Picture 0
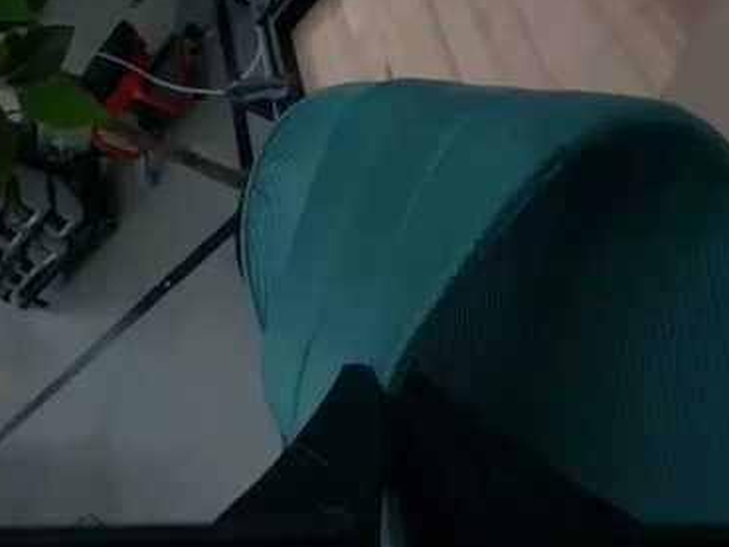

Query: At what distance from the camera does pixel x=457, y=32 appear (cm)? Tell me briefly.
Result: Its depth is about 43.0 centimeters.
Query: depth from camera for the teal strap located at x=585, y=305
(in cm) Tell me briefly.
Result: Close to 12.9 centimeters.
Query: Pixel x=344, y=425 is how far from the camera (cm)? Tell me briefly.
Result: About 8.1 centimeters.
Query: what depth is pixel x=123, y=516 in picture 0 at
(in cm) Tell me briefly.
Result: That's 239.7 centimeters.
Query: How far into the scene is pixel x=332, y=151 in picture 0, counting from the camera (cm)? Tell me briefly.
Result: Maybe 13.9 centimeters.
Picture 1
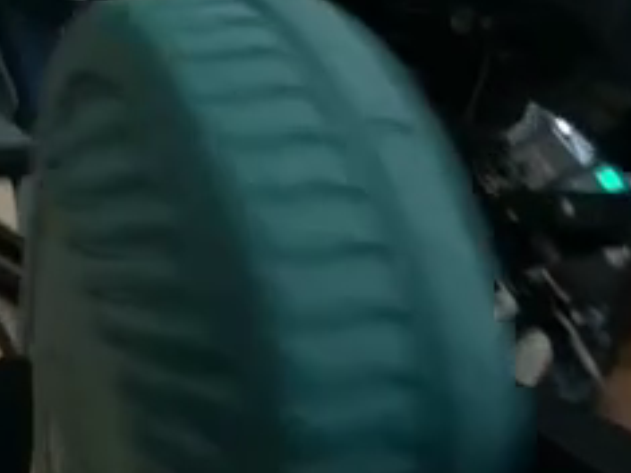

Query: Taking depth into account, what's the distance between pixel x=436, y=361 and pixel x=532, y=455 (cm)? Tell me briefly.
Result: roughly 1.4 centimeters
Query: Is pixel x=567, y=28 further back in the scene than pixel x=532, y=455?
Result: Yep
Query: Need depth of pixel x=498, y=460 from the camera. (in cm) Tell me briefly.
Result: Pixel x=498, y=460 sits about 8.7 centimeters away.
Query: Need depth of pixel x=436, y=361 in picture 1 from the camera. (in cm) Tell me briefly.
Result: Around 8.4 centimeters.
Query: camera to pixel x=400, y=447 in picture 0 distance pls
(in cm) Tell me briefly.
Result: Roughly 8.9 centimeters from the viewpoint.
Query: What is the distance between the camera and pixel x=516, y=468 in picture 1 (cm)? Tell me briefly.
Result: The camera is 8.9 centimeters from pixel x=516, y=468 in picture 1.
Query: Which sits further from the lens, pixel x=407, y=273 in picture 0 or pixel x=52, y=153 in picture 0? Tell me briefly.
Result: Pixel x=52, y=153 in picture 0, it's more distant.
